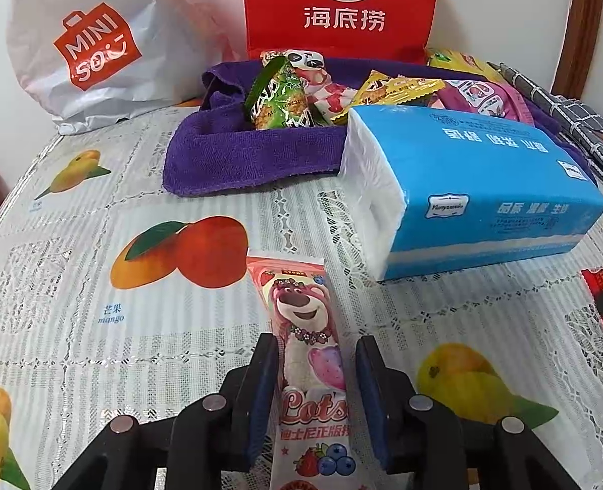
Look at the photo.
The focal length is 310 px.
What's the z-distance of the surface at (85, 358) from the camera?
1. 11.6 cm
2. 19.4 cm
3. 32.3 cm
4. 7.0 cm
1
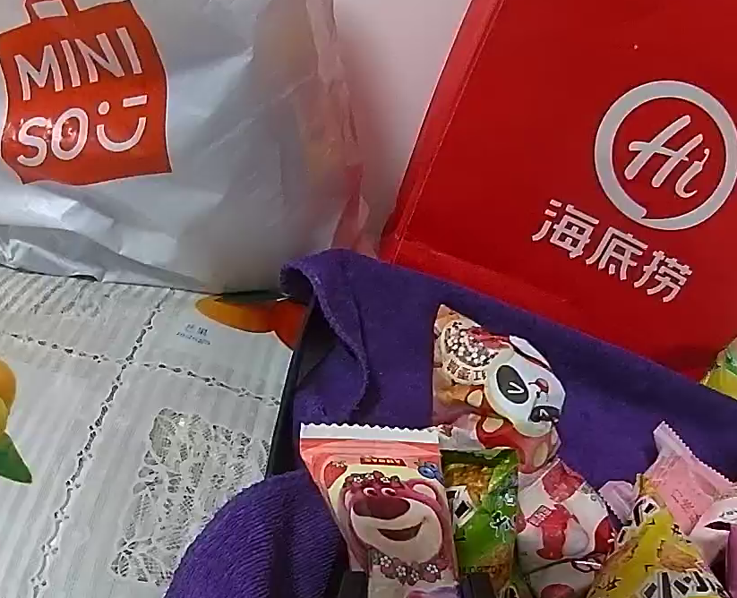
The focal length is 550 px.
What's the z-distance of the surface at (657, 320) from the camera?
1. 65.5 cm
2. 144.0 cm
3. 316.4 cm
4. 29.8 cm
4
